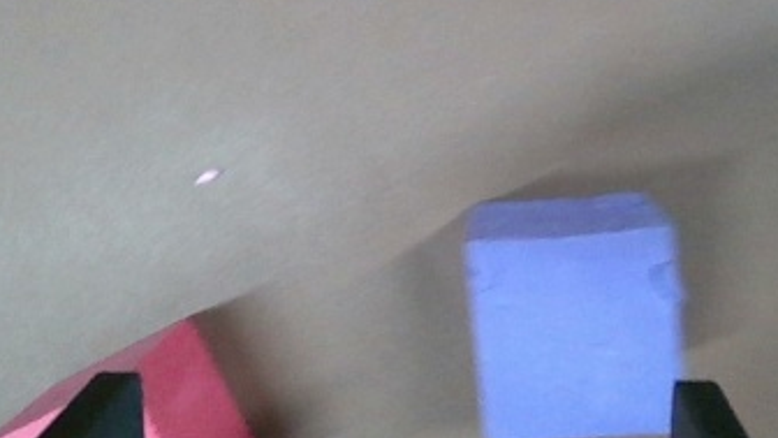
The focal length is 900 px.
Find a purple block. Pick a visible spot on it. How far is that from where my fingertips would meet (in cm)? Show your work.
Where the fingertips would meet: at (409, 426), depth ≈ 16.4 cm
Purple block: at (568, 318), depth ≈ 26.4 cm
Forward = object depth - fingertip depth = 26.4 - 16.4 = 10.0 cm
Right of the fingertips ≈ 4.1 cm
Down from the fingertips ≈ 0.6 cm
Total distance = sqrt(forward^2 + right^2 + down^2) = sqrt(10.0^2 + 4.1^2 + 0.6^2) = 10.8 cm
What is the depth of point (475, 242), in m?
0.266
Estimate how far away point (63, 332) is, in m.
0.330
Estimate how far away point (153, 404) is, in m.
0.276
